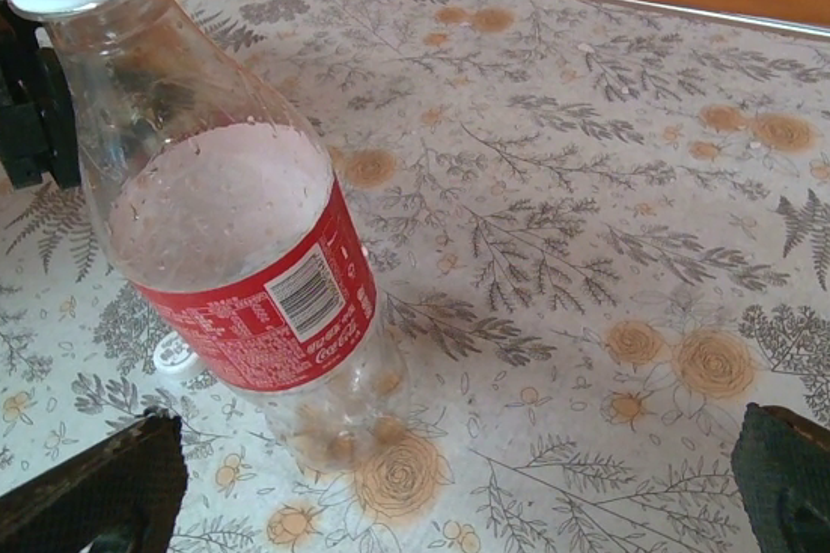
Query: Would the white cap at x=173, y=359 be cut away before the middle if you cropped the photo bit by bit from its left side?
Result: yes
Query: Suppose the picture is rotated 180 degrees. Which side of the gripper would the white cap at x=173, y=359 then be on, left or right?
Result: right
